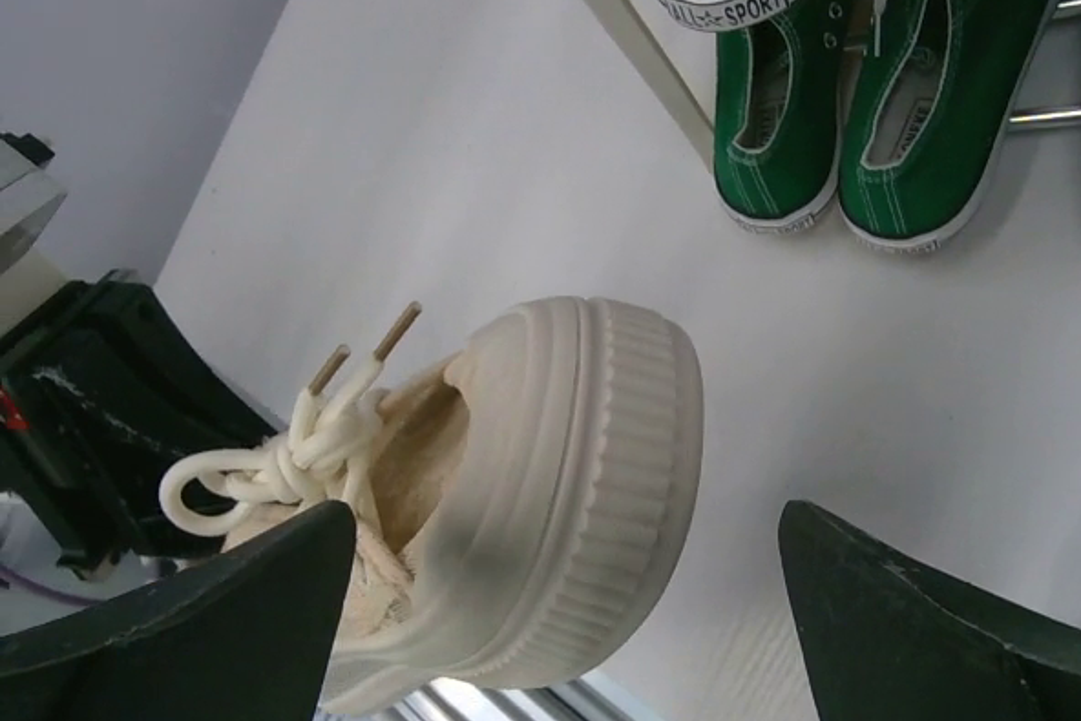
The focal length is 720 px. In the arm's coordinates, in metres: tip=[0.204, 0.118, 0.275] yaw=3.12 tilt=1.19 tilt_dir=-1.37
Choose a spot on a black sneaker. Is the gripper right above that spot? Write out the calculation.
Black sneaker: pixel (713, 0)
Where the gripper would land: (570, 511)
Gap right in the picture: about 0.022 m
Gap up in the picture: about 0.164 m
Picture right, in the arm's axes = (cos(yaw), sin(yaw)) = (cos(3.12), sin(3.12)) = (-1.000, 0.022)
Picture up, in the arm's axes = (-sin(yaw), cos(yaw)) = (-0.022, -1.000)
Move = gap right * picture right + gap up * picture up = 0.022 * (-1.000, 0.022) + 0.164 * (-0.022, -1.000) = (-0.026, -0.164) m
New position = tip + move = (0.204, 0.118) + (-0.026, -0.164) = (0.178, -0.046) m
Distance to move = sqrt((-0.026)^2 + (-0.164)^2) = 0.166 m
Lined up (within 0.02 m)? 0.166 >= 0.02, so no
